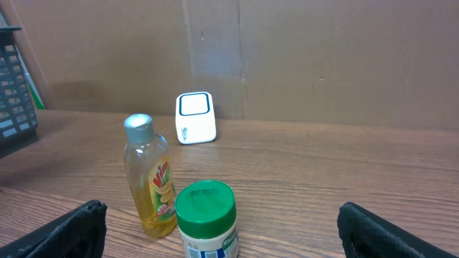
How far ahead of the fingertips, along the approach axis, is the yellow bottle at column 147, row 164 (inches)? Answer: 6.1 inches
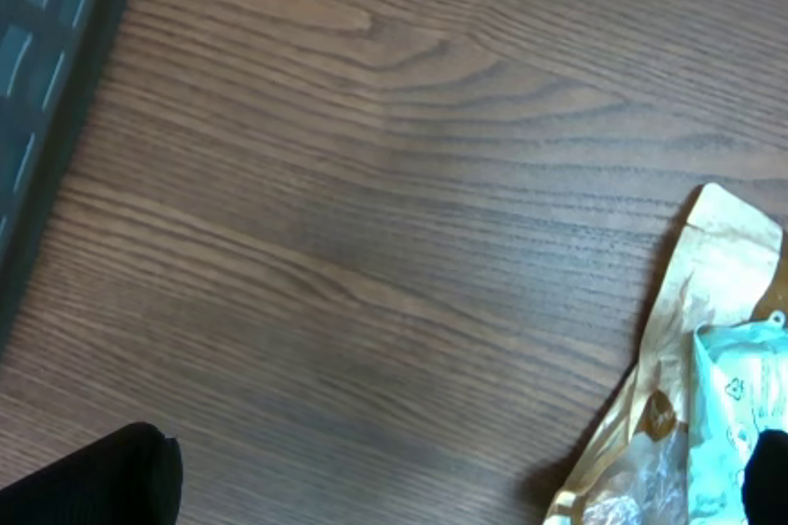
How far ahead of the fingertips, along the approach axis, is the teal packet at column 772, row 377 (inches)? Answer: 4.8 inches
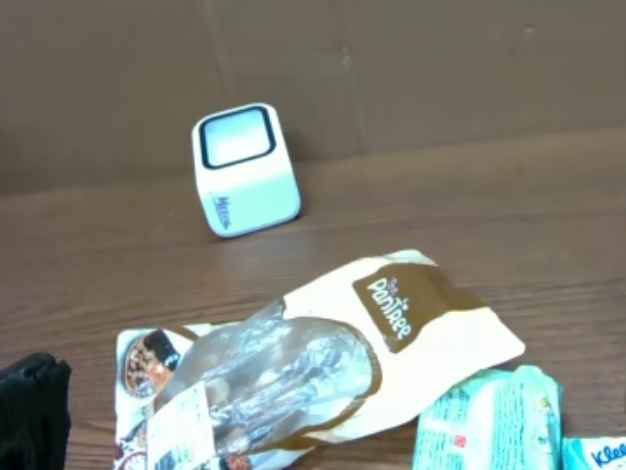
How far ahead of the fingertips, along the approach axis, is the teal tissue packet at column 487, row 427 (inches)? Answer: 4.7 inches
